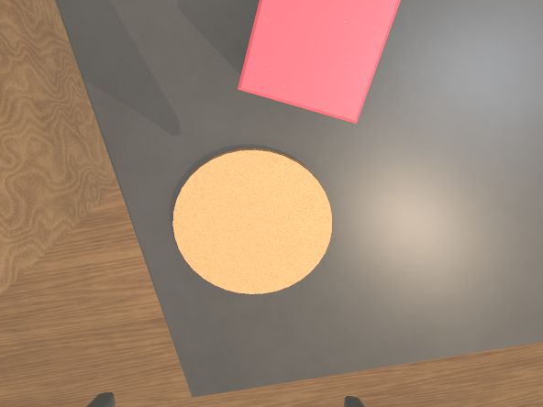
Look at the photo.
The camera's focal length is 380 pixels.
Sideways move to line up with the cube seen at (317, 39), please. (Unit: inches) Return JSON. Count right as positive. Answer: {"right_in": 1.2}
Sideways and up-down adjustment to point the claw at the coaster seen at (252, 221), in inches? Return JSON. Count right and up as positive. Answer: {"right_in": 0.1, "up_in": 0.4}
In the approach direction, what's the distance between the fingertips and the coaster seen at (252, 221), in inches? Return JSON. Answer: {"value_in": 4.2}
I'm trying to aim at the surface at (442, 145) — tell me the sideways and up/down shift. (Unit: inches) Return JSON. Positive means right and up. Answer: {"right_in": 4.2, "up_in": 2.1}
